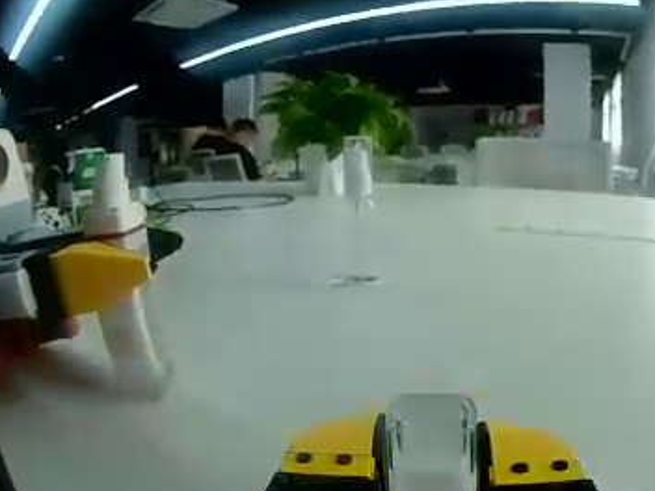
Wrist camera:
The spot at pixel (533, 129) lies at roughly 458 cm from the camera.
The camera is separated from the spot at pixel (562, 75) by 407 cm.
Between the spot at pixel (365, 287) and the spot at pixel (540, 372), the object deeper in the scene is the spot at pixel (365, 287).
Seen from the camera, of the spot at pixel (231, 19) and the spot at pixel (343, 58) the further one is the spot at pixel (343, 58).
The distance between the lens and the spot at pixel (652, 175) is 187 cm.
